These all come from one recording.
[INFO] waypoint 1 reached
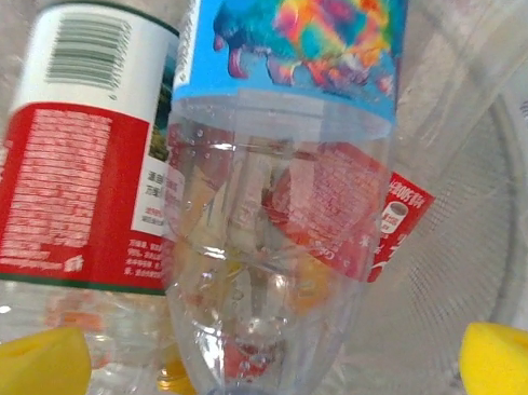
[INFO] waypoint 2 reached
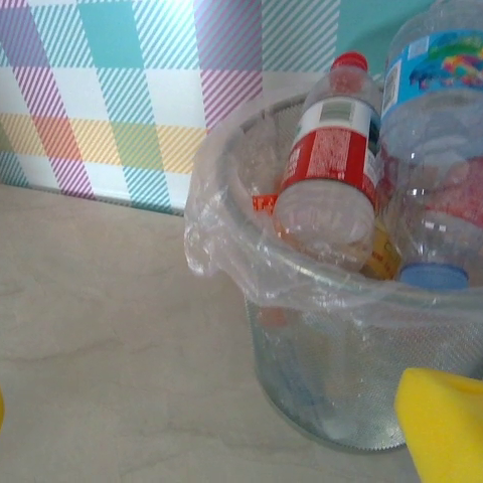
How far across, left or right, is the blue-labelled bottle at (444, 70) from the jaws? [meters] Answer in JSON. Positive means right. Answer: {"right_m": 0.146}
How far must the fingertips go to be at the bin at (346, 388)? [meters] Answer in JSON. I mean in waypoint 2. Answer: {"value_m": 0.266}
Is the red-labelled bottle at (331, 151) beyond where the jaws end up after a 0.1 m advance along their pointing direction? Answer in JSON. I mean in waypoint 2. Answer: {"value": true}
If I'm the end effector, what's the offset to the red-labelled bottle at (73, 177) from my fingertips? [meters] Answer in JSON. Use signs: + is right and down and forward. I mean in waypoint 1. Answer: {"right_m": -0.058, "down_m": -0.021, "forward_m": 0.044}
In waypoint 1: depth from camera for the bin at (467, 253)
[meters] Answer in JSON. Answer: {"value_m": 0.184}
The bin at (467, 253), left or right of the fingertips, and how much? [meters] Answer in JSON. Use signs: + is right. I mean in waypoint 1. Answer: {"right_m": 0.085}
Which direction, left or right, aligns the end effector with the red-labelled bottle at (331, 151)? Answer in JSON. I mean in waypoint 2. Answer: {"value": "right"}
